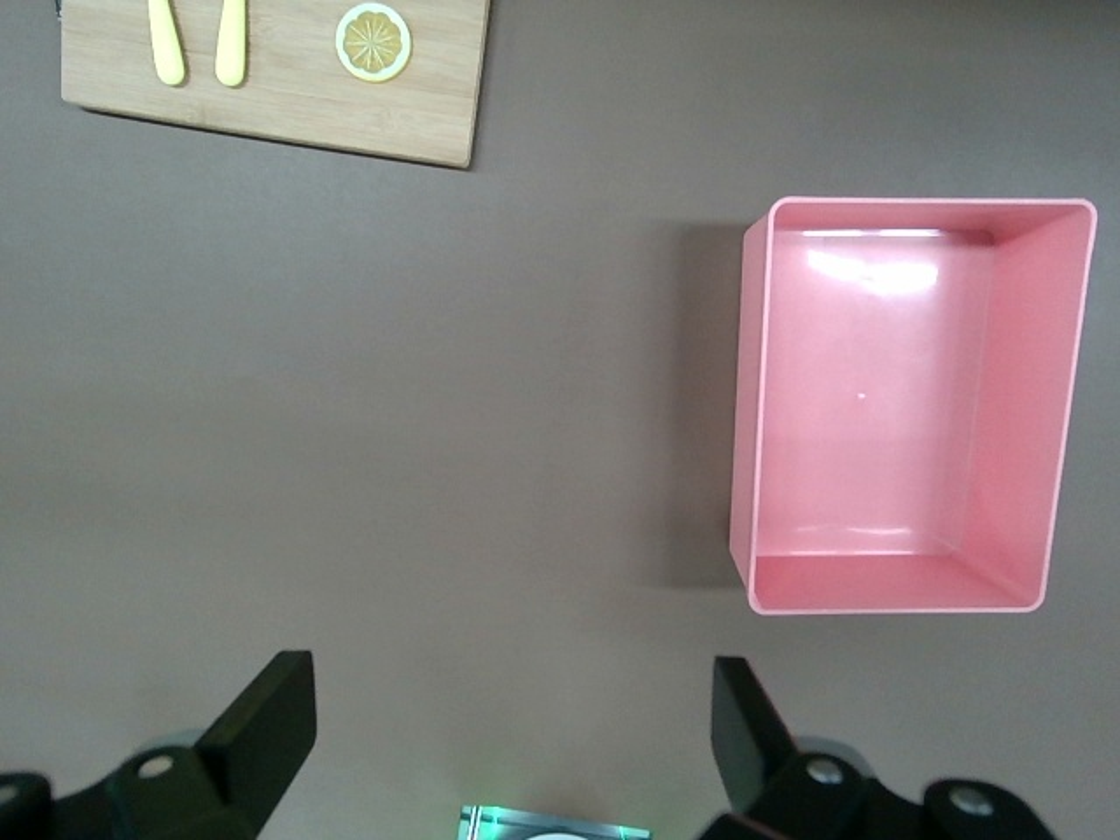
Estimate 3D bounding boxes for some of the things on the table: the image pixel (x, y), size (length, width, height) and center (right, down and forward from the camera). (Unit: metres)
1. pink plastic bin: [907, 368]; [0.324, 0.245, 0.098]; [0.268, -0.010, 0.561] m

